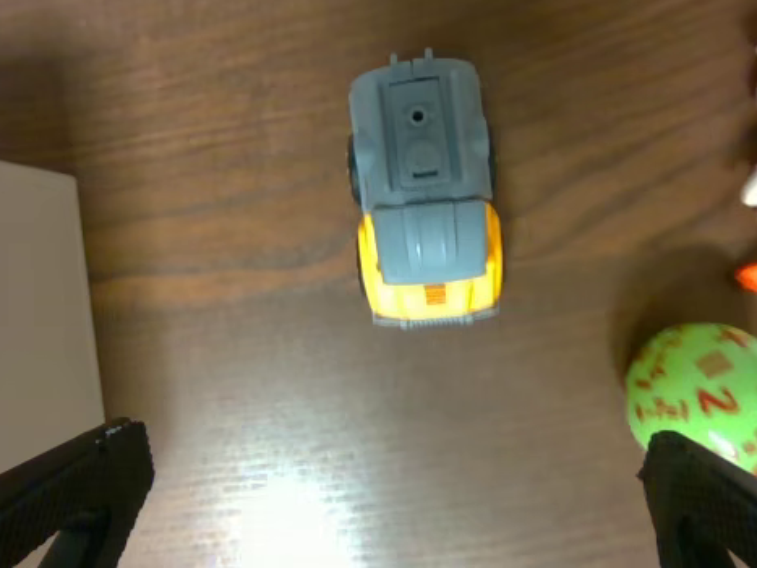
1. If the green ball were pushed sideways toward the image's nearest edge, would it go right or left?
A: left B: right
B
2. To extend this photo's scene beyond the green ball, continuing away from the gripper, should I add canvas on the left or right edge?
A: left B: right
B
